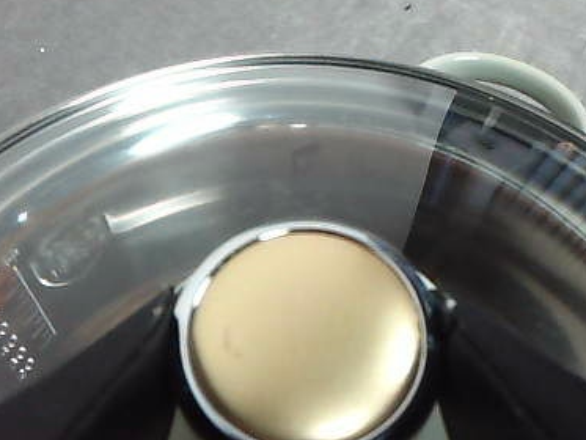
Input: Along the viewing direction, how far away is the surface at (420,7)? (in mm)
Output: Approximately 447 millimeters.
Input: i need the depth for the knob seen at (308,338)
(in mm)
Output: About 109 millimeters.
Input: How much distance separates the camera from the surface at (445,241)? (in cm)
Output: Close to 19.0 centimeters.
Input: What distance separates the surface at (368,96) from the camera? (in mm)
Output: 203 millimeters, roughly.
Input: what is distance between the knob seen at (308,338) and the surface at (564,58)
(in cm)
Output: I'd say 36.8 centimeters.
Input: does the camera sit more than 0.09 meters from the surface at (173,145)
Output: Yes
